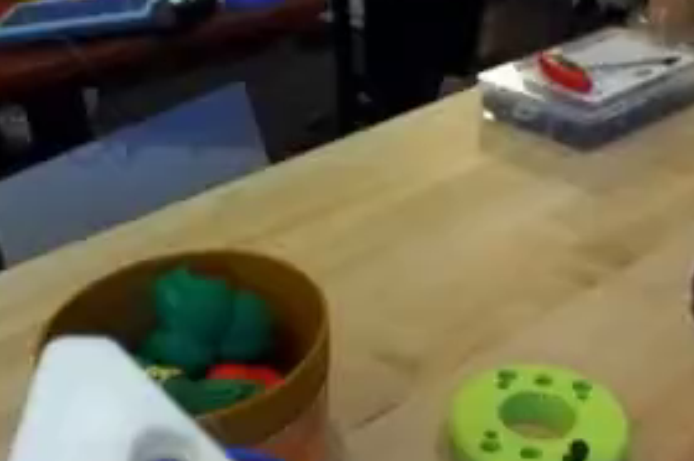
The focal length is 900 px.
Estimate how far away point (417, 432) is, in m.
0.480
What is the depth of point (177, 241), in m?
0.696
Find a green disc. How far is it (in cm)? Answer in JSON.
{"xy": [541, 437], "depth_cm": 46.5}
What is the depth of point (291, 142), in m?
2.816
